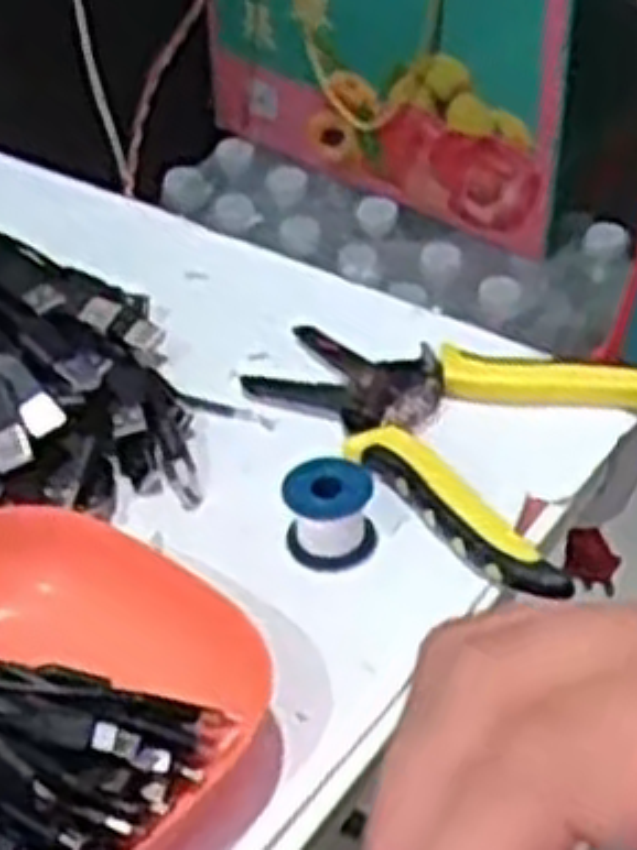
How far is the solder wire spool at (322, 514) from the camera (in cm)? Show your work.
Endpoints: (329, 456), (329, 571)
Actual size ≈ 3.9 cm
Size in the image = 571 − 456 = 115 px
Focal length ≈ 1560 px
Distance = focal length × actual size ÷ size in the image = 1560 × 3.9 ÷ 115 = 52.9 cm
